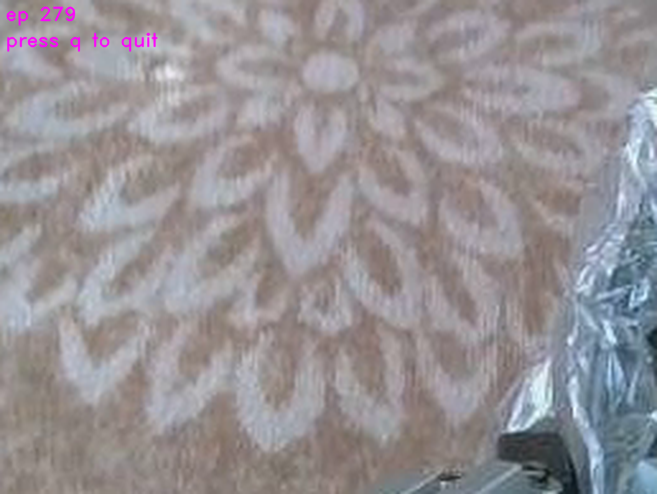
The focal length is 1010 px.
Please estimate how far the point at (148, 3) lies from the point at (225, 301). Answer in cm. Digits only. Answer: 20.6
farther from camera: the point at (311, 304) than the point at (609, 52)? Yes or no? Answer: No.
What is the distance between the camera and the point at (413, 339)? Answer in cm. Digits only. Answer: 48.6
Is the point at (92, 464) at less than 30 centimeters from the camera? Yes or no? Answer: No.
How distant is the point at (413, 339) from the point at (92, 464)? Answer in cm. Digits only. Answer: 15.2
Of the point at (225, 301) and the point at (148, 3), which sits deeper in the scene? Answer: point at (148, 3)
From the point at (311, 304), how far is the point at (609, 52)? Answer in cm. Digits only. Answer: 24.2
